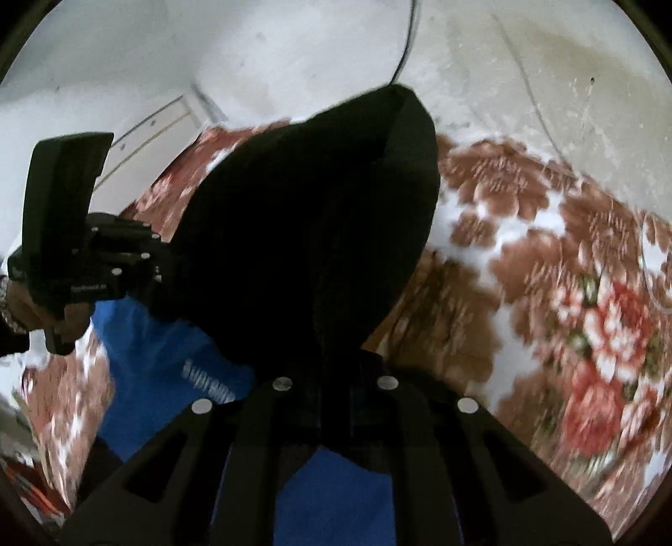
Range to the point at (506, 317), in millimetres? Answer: It's about 285 millimetres away.
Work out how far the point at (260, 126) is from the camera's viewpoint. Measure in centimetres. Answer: About 68.8 centimetres from the camera.
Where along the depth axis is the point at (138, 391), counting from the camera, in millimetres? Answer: Estimated at 293 millimetres.
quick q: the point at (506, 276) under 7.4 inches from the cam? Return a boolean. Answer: false
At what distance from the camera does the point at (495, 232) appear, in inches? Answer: Depth: 13.5 inches.
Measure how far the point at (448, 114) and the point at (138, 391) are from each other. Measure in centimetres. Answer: roughly 77.3 centimetres
